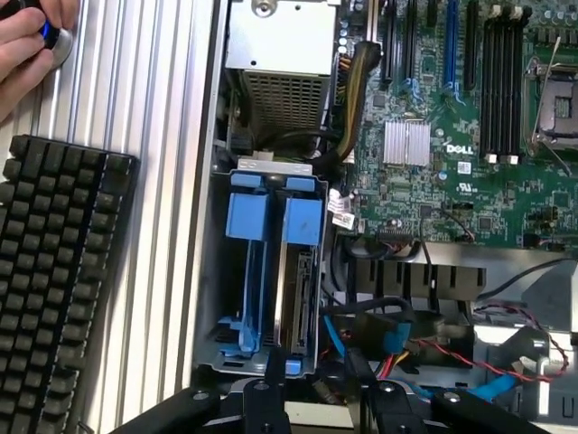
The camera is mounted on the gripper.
Q1. How far do you reckon the point at 240,73 is from the point at 162,99, in metres? A rough figure will do.
A1. about 0.20 m

Q2. Along the viewing direction, how far away is the point at 162,99, in metres? A rough figure will do.
A2. about 0.38 m

Q3. Between the point at 440,33 and the point at 63,264, what's the distance, in metres? A rough figure will do.
A3. about 0.43 m

Q4. How far into the scene is the point at 319,30, counting from the camera, in metres? A rough figure will do.
A4. about 0.21 m

